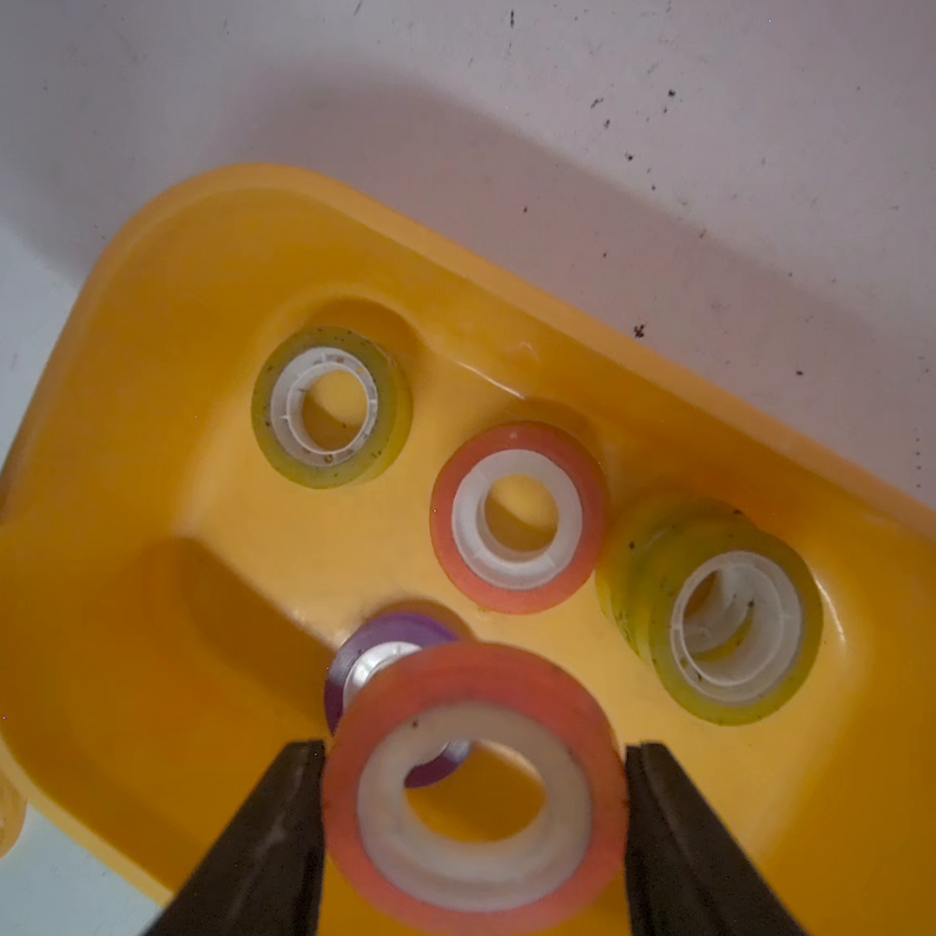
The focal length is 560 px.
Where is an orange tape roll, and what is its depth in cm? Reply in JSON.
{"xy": [473, 669], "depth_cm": 8.7}
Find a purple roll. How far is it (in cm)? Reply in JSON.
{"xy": [381, 644], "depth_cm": 18.6}
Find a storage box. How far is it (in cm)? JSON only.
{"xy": [923, 739], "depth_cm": 14.3}
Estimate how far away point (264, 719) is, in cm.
19.4
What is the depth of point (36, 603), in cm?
16.4
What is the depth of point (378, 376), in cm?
17.5
